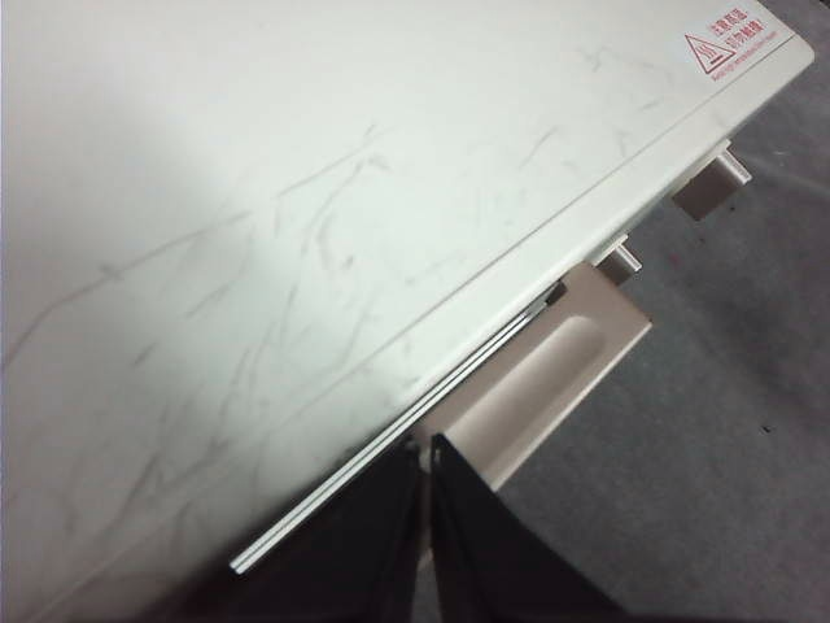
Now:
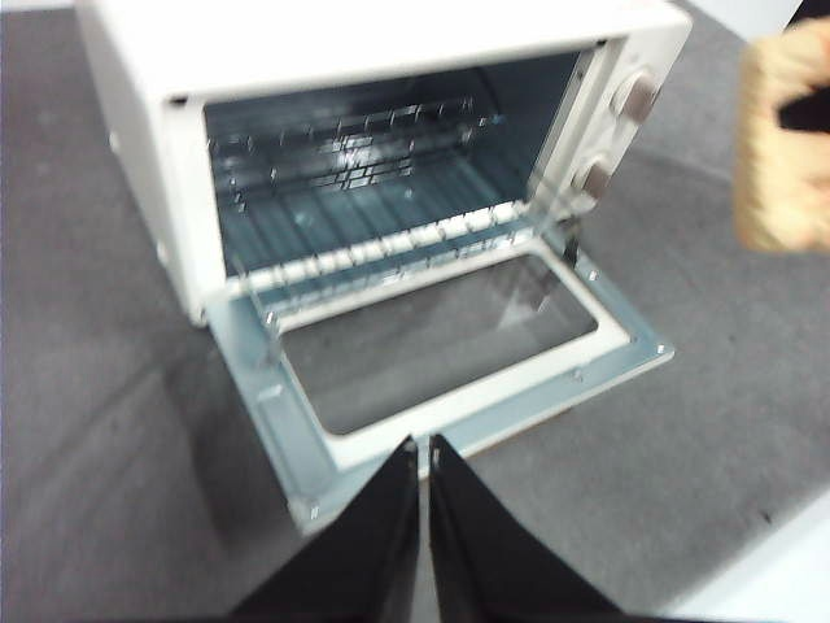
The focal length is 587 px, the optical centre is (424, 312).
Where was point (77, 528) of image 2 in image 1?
out of view
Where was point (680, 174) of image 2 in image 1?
hidden
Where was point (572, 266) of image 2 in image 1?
hidden
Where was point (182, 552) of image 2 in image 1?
out of view
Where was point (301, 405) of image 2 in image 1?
out of view
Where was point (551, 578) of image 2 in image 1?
on the gripper
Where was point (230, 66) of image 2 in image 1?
out of view
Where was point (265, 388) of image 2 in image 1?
out of view
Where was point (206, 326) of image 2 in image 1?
out of view
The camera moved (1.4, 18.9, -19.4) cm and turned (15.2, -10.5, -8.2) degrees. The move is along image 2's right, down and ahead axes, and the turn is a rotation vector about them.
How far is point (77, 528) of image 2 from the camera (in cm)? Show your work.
Same point in image 1: out of view, so can't triangulate
Estimated depth ≈ 32.0 cm
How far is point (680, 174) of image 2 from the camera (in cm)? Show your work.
Same point in image 1: hidden, so can't triangulate
Estimated depth ≈ 65.6 cm
